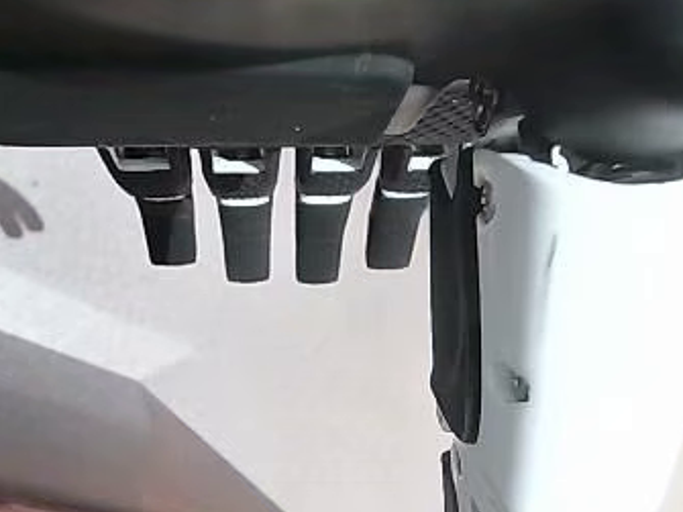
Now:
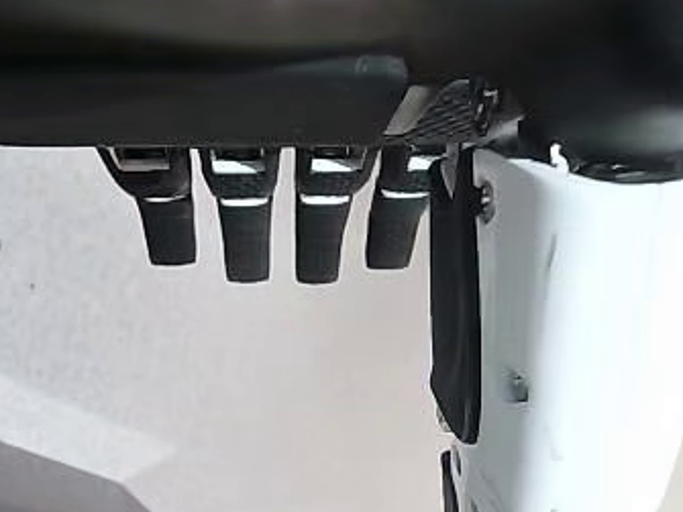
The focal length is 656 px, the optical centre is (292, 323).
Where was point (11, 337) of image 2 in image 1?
[20, 235]
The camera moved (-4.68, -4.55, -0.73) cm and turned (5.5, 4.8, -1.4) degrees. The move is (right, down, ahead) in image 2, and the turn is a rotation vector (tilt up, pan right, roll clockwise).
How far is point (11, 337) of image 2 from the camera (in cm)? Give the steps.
In image 1: (20, 235)
Lens distortion: small
Without the rotation = (20, 235) rotated by (-5.5, -4.8, 1.4) degrees = (-43, 289)
Parallax in x = -43 - 11 = -54 px
Pixels from centre = -43 - 292 = -335 px
Depth = (focal length * move right - pixels from centre * move ahead) / parallax = (656 * (-4.68) - (-335) * (-0.73)) / (-54) = (-3070.08 - 244.55) / (-54) = -3314.63 / (-54) = 61.4 cm
